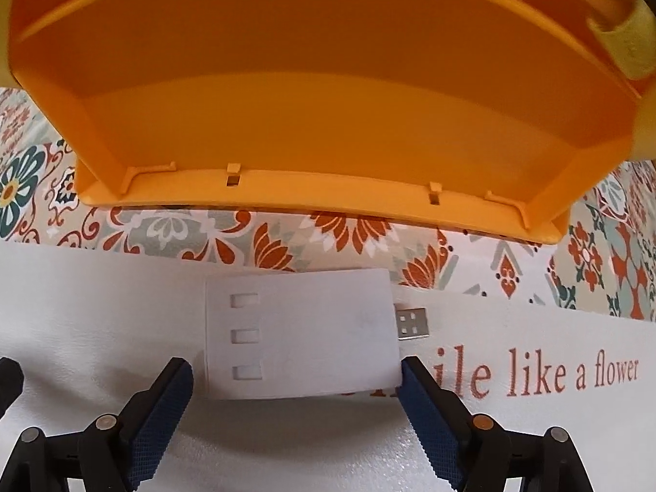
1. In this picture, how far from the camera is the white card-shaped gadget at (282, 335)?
11.1cm
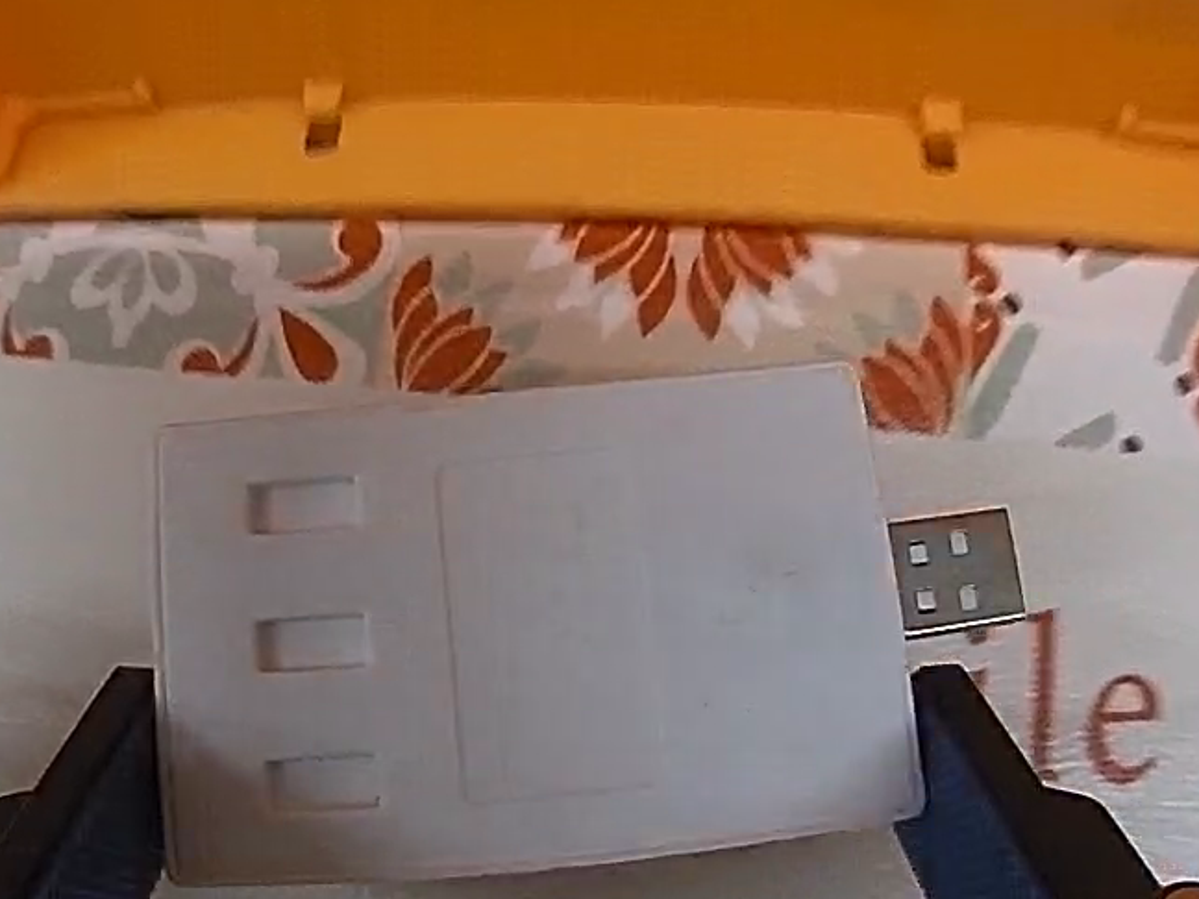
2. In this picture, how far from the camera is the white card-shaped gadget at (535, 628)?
10.9cm
